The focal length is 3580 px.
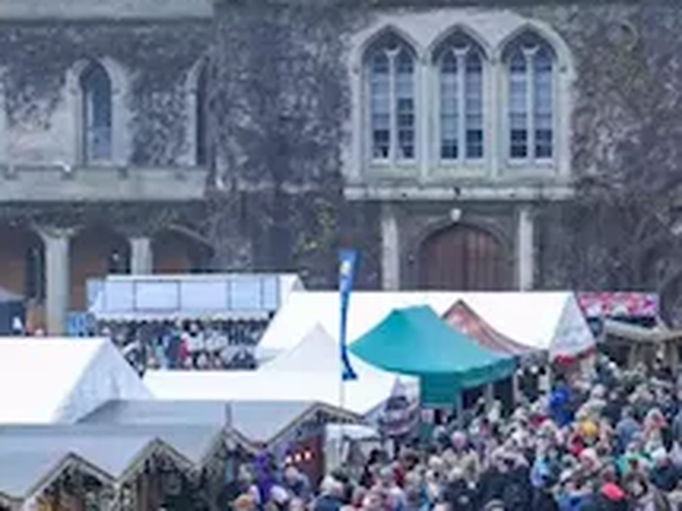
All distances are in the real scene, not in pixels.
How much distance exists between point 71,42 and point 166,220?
446 centimetres

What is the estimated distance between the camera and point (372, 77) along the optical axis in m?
62.1

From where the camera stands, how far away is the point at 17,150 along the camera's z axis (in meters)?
65.6

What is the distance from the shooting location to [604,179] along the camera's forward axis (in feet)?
199

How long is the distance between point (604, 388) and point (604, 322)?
9.99 meters

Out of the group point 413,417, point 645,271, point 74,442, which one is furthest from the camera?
point 645,271

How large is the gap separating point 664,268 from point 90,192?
400 inches

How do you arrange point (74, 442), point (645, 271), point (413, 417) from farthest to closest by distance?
point (645, 271) > point (413, 417) > point (74, 442)

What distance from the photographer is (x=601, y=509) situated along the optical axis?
25913mm

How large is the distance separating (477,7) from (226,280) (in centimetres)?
1151

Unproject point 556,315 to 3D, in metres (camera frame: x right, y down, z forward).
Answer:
(2.52, 0.70, 41.80)

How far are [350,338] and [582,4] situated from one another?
25.4m

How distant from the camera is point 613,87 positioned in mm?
61037

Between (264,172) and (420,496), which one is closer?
(420,496)

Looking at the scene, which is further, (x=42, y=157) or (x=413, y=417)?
(x=42, y=157)

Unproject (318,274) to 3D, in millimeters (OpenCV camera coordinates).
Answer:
(-378, 325, 61063)

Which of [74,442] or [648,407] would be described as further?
[648,407]

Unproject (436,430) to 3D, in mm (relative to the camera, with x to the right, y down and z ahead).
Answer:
(943, 1728, 35454)

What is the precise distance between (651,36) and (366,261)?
621 centimetres

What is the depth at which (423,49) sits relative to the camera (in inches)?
2431

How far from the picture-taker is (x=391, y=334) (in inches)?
1359

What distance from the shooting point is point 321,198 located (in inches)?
2426

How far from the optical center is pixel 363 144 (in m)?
61.9
